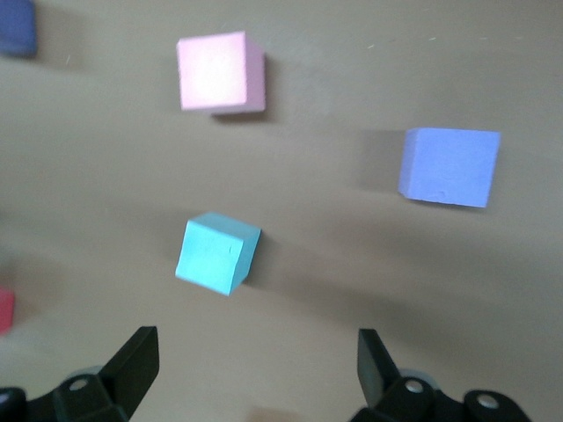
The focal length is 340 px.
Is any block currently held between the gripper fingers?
No, none is held.
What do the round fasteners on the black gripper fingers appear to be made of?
Metal, by appearance.
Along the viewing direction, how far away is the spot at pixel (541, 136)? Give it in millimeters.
310 millimetres.
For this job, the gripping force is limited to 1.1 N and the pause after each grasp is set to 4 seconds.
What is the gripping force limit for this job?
The gripping force is limited to 1.1 N.
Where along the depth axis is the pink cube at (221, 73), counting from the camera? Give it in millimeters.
302 millimetres.
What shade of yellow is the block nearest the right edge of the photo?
The block nearest the right edge is not yellow; it is blue.
